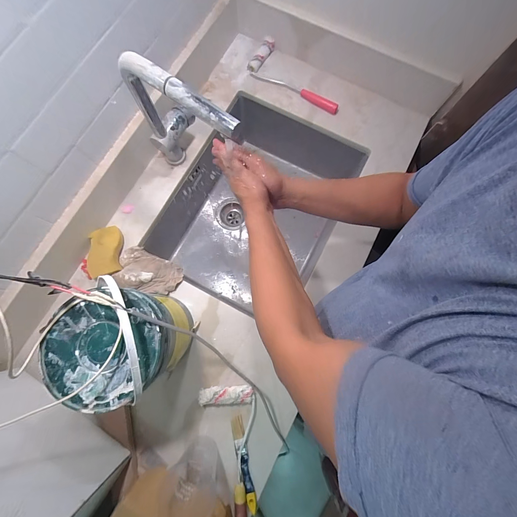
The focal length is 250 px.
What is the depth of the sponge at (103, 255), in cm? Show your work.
Edges: (107, 226), (103, 275)
True span ≈ 11.7 cm
Span in the image = √((107 - 103)² + (275 - 226)²) = 49 px
Depth = focal length · true span / span in the image = 250 · 11.7 / 49 = 59.7 cm
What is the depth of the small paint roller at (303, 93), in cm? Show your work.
Edges: (262, 40), (336, 114)
True span ≈ 29.0 cm
Span in the image = √((336 - 262)² + (114 - 40)²) = 105 px
Depth = focal length · true span / span in the image = 250 · 29.0 / 105 = 69.0 cm
